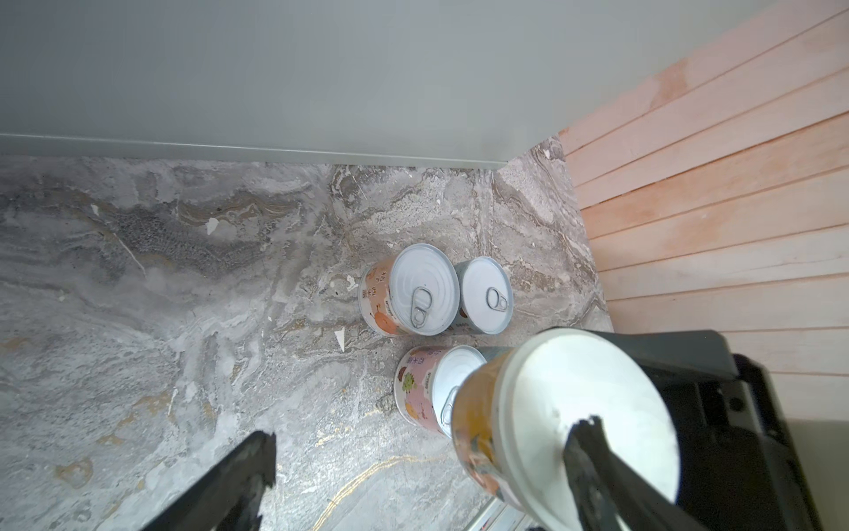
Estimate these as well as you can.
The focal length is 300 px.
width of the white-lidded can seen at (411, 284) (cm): 9.2
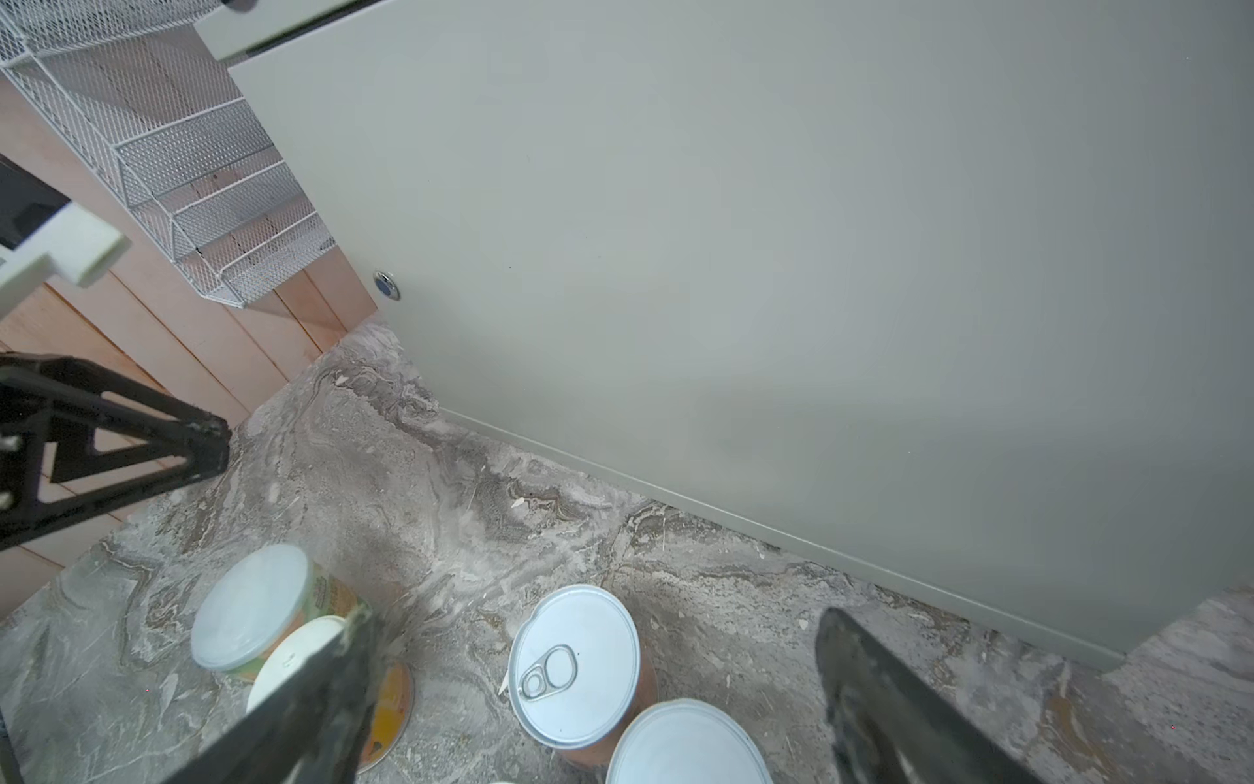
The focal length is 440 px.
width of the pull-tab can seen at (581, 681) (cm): 7.7
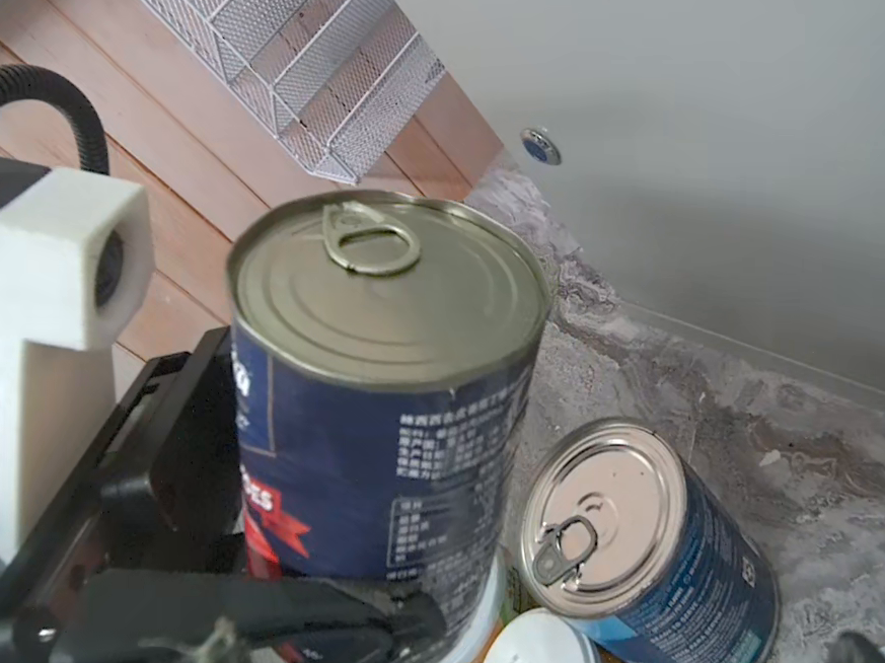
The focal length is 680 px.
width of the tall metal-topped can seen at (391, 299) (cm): 6.2
